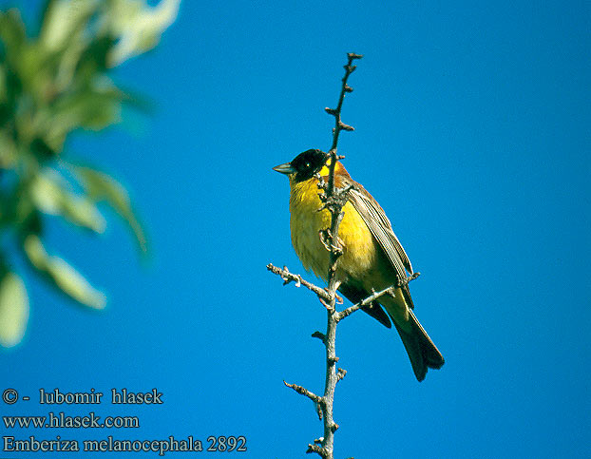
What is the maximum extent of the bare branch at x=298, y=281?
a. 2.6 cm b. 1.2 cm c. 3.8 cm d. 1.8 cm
c
